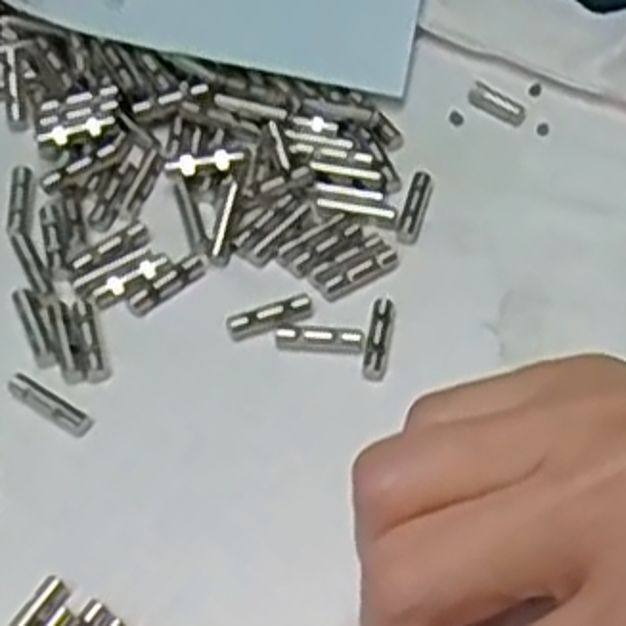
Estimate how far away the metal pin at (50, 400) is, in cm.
24.8
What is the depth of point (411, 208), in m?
0.278
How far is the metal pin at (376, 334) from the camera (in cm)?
26.1
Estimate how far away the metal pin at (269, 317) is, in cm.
26.1
